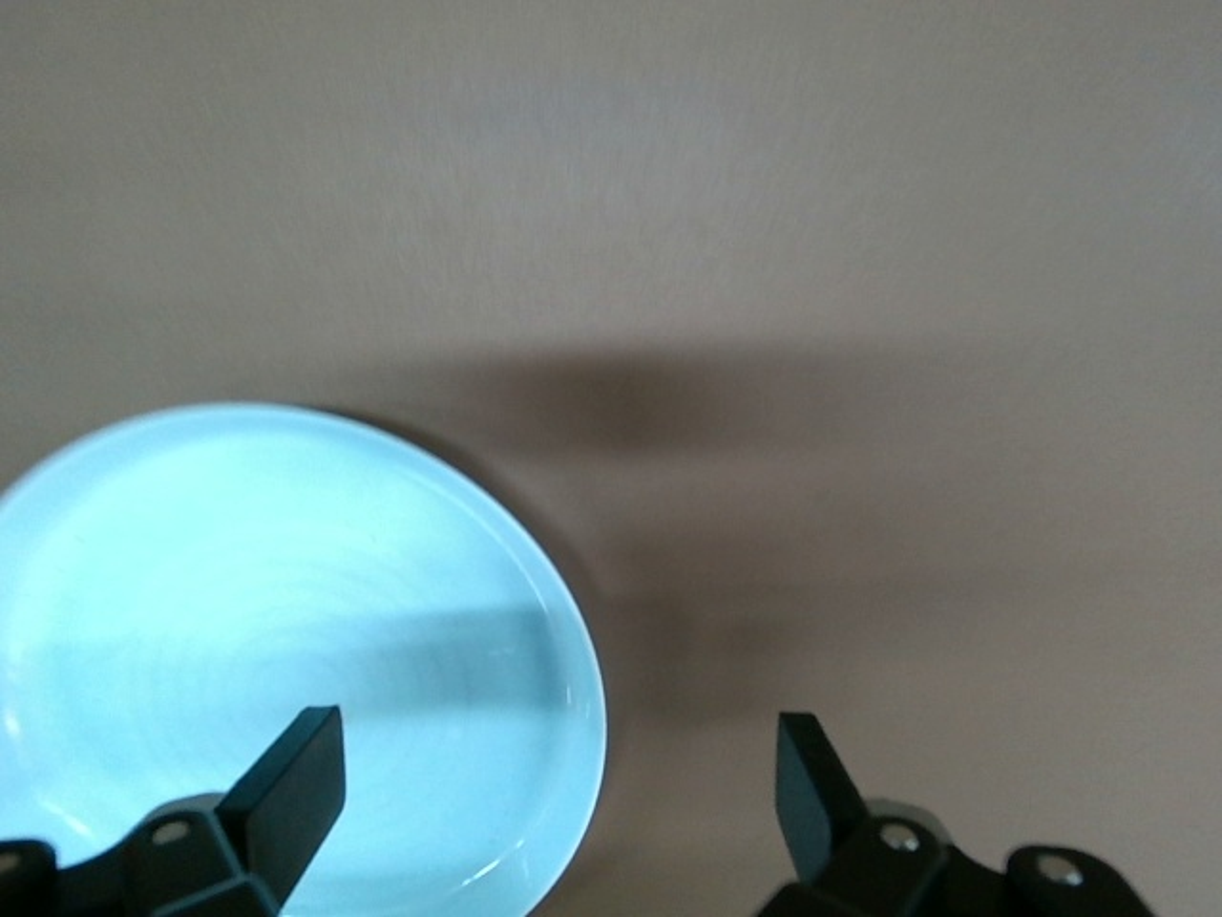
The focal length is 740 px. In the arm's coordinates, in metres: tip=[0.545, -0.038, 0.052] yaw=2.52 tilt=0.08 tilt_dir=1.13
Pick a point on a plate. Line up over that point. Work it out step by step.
Plate: at (222, 568)
Where the gripper would land: (573, 640)
Offset right in the picture ≈ -0.101 m
Offset up in the picture ≈ 0.020 m
Picture right, in the arm's axes = (cos(yaw), sin(yaw)) = (cos(2.52), sin(2.52)) = (-0.813, 0.582)
Picture up, in the arm's axes = (-sin(yaw), cos(yaw)) = (-0.582, -0.813)
Move = offset right × picture right + offset up × picture up = -0.101 × (-0.813, 0.582) + 0.020 × (-0.582, -0.813) = (0.070, -0.075) m
Target = tip + move = (0.545, -0.038) + (0.070, -0.075) = (0.615, -0.113) m
Distance to move = √(0.070² + (-0.075)²) = 0.103 m
Lined up to begin with (within 0.02 m)? 0.103 ≥ 0.02, so no
